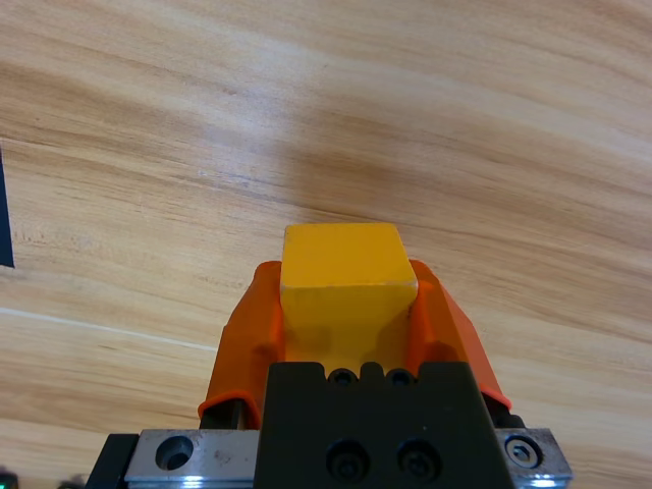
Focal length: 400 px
1. Give me the difference in range between the spot at pixel 565,384 and the spot at pixel 577,193, the first being farther. Measure in centimetres. Leave out the unit.
5.9
2. Kindly provide the distance between the spot at pixel 577,193 and the yellow cube near 345,280. Measure in centimetres. Leave out the unit.
13.4
3. What's the length of the vector from the spot at pixel 565,384 to the spot at pixel 269,339, in centimetres? Leave out the unit.
22.1
4. Depth-wise, which is further back, the yellow cube near 345,280 or the spot at pixel 386,412?
yellow cube near 345,280
5. What depth would a depth sensor at the camera report for the spot at pixel 521,299, in centimetres? Leave out the unit.
21.2
6. In terms of distance from the camera, by what margin does the spot at pixel 291,146 exceed the spot at pixel 269,339, in centimetres? Leave out the unit.
6.8
